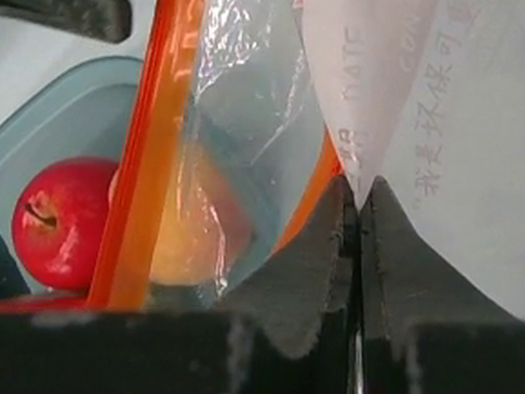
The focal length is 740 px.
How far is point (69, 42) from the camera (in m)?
0.516
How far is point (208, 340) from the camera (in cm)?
3.9
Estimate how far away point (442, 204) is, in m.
0.387
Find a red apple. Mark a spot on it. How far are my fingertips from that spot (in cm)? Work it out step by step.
Where the fingertips would meet: pixel (367, 190), depth ≈ 14.9 cm
Red apple: pixel (60, 211), depth ≈ 41.0 cm
Ahead = object depth - fingertip depth = 41.0 - 14.9 = 26.1 cm
Right of the fingertips ≈ -17.4 cm
Down from the fingertips ≈ 4.2 cm
Distance = √(ahead² + right² + down²) = √(26.1² + (-17.4)² + 4.2²) = 31.6 cm
